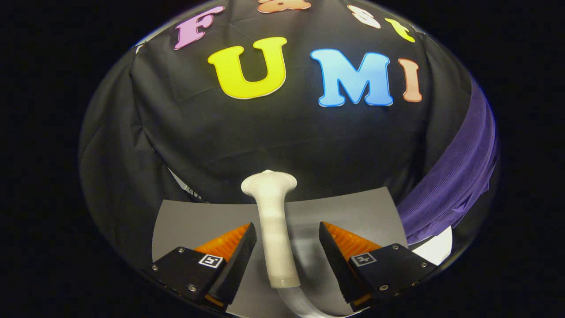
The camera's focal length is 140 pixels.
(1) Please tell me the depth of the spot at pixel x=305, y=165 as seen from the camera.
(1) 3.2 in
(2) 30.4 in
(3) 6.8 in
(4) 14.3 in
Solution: 2
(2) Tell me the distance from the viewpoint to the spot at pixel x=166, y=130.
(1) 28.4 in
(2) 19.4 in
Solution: 2
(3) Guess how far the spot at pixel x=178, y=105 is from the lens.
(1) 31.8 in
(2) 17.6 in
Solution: 2
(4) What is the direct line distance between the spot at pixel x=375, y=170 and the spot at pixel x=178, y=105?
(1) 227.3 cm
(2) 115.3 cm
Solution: 2
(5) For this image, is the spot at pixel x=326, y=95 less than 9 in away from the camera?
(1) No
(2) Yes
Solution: 1
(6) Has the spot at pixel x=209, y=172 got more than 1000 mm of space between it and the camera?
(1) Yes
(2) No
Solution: 2
